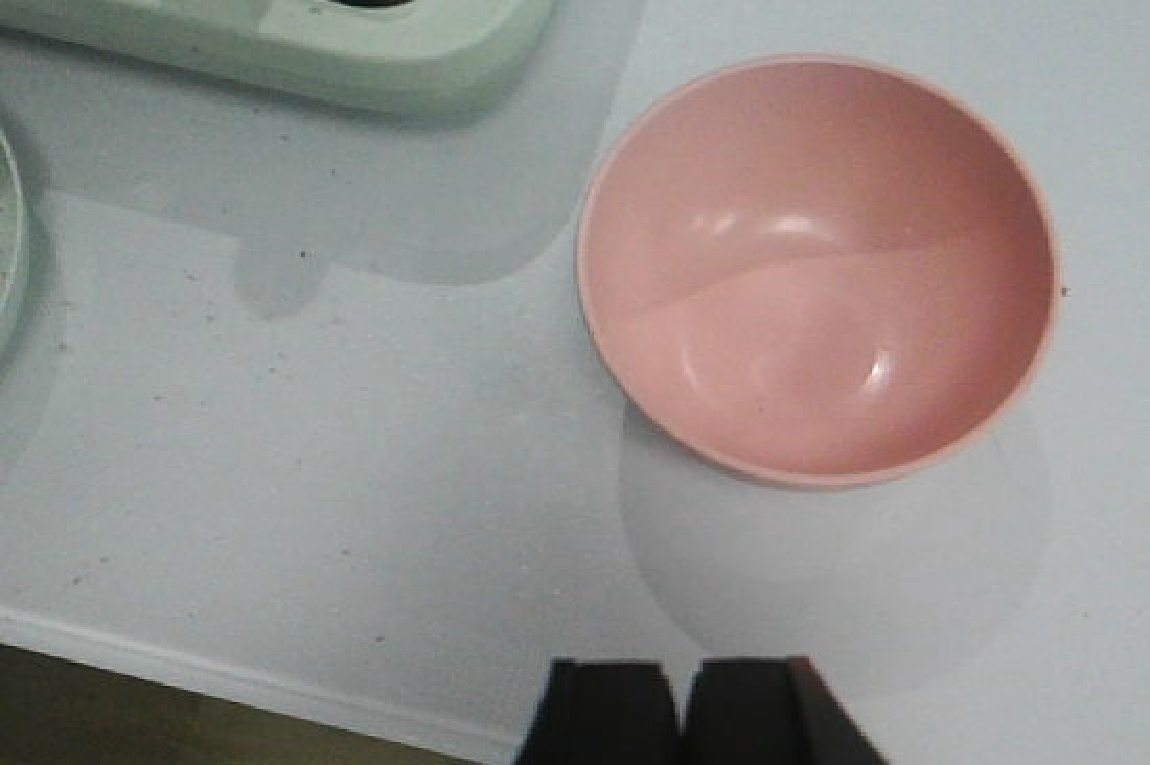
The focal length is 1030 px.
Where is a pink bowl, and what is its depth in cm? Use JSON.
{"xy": [816, 249], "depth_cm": 34.8}
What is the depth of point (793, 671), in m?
0.112
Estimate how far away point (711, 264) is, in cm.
34.0
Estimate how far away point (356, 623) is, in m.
0.315
